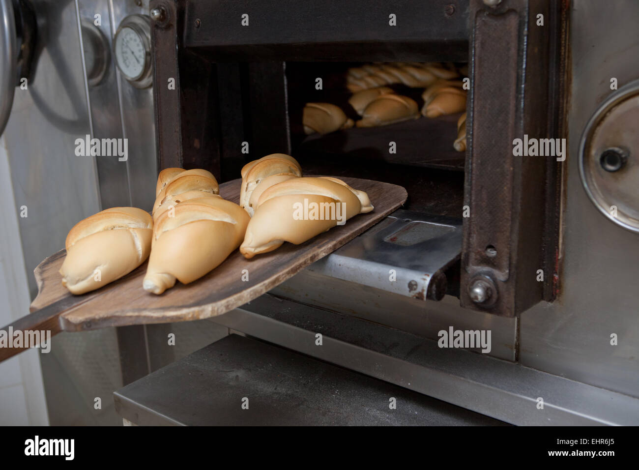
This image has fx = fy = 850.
[INFO] the bread roll at (300, 219) width across: 0.072 m
[INFO] length of the round gauge dial at (134, 50): 0.115 m
[INFO] range to the bread roll at (300, 219): 0.984 m
